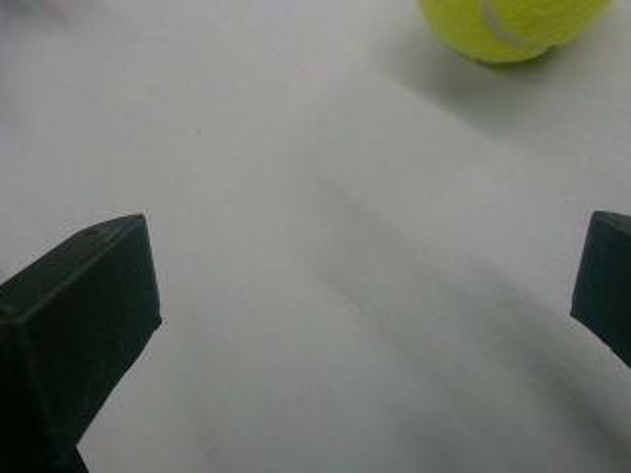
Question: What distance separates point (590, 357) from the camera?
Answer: approximately 10.6 centimeters

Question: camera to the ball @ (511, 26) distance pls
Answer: approximately 12.1 centimeters

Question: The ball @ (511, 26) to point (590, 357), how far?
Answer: approximately 9.4 centimeters

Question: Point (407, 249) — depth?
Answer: approximately 13.6 centimeters

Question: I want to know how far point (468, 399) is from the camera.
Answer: approximately 11.3 centimeters

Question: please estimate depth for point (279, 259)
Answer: approximately 15.1 centimeters

